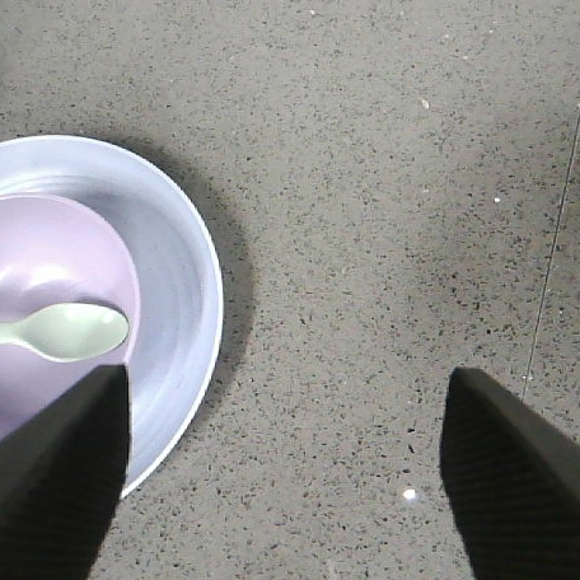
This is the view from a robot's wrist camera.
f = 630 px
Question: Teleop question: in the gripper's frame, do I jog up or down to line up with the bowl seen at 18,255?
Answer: It's down.

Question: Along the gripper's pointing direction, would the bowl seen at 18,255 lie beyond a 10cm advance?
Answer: Yes.

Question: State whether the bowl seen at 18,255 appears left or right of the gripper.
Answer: Left, judging by the image.

